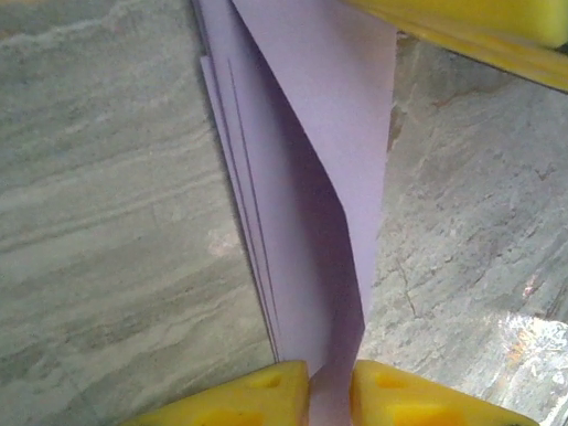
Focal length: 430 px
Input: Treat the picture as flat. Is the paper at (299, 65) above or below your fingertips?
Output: In the picture, the paper at (299, 65) is above the fingertips.
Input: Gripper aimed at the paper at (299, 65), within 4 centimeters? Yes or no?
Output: No
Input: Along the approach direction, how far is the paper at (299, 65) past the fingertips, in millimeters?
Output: Looks like 8 millimeters.
